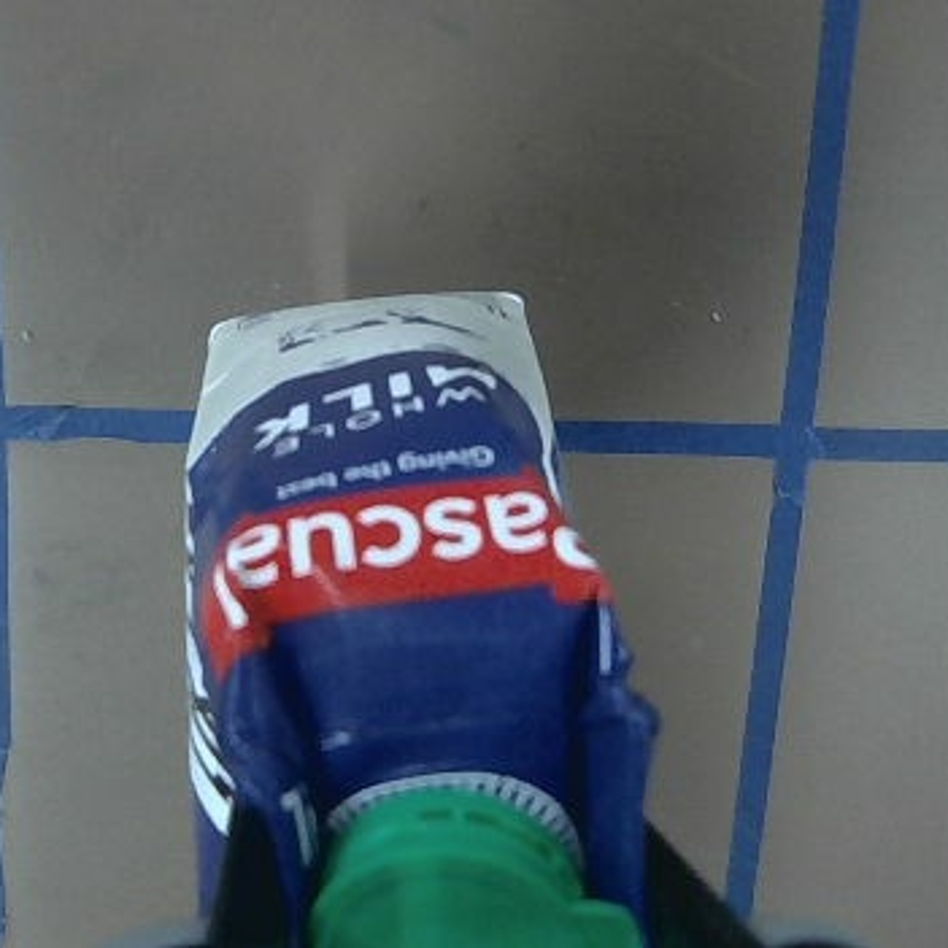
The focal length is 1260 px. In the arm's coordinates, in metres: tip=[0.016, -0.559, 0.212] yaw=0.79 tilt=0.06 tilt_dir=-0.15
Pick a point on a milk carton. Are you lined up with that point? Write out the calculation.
Milk carton: at (384, 549)
Where the gripper would land: (438, 862)
Error right in the image ~ -0.006 m
Error up in the image ~ 0.045 m
Image right, in the arm's axes = (cos(yaw), sin(yaw)) = (cos(0.79), sin(0.79)) = (0.704, 0.710)
Image up, in the arm's axes = (-sin(yaw), cos(yaw)) = (-0.710, 0.704)
Move = error right * image right + error up * image up = -0.006 * (0.704, 0.710) + 0.045 * (-0.710, 0.704) = (-0.036, 0.027) m
Goal = tip + move = (0.016, -0.559) + (-0.036, 0.027) = (-0.020, -0.532) m
Distance to move = sqrt((-0.036)**2 + 0.027**2) = 0.045 m
Lined up (within 0.02 m)? 0.045 >= 0.02, so no
